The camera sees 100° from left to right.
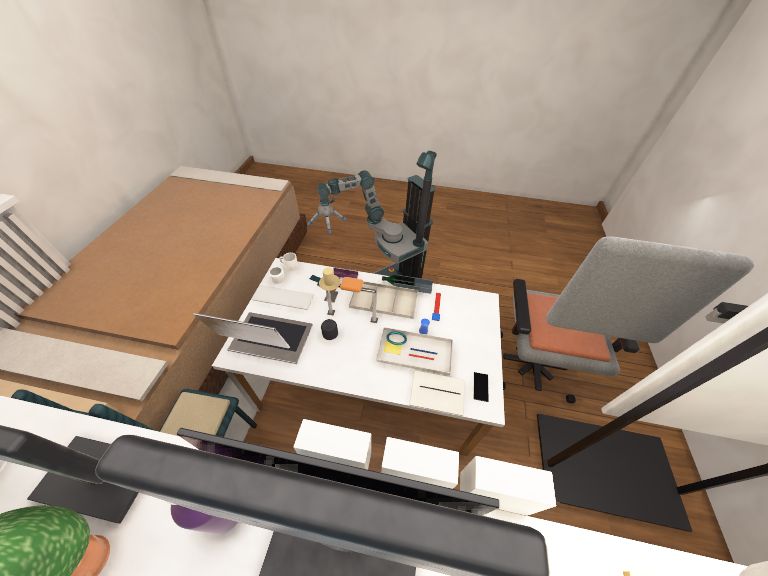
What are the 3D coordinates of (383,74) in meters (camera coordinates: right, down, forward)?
(-0.005, -2.325, 3.538)

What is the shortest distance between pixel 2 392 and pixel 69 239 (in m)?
1.307

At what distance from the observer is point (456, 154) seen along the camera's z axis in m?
4.038

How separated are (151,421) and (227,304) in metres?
0.845

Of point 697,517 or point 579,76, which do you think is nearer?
point 697,517

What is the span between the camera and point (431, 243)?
3635mm

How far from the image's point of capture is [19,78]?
2.030 m

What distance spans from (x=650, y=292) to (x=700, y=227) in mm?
1613

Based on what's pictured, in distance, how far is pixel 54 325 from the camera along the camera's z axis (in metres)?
2.050

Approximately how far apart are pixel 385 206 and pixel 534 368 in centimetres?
252.0

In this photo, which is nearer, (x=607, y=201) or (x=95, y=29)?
(x=95, y=29)

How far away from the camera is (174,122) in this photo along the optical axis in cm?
324.6

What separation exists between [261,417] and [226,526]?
1680 millimetres

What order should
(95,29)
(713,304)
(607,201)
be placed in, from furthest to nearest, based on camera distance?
1. (607,201)
2. (95,29)
3. (713,304)

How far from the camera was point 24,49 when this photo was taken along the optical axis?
6.662 feet

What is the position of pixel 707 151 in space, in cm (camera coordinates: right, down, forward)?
(250.0, -105.5, 251.1)

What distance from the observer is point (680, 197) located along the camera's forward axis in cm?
270.8

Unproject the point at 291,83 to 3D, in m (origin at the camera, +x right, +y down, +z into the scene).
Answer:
(-1.078, -2.384, 3.787)

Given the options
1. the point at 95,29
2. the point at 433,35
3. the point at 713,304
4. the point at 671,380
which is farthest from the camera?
the point at 433,35

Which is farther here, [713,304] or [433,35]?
[433,35]

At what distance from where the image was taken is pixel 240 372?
5.902 ft

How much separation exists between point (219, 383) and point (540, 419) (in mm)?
2355

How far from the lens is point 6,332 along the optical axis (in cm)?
195.1
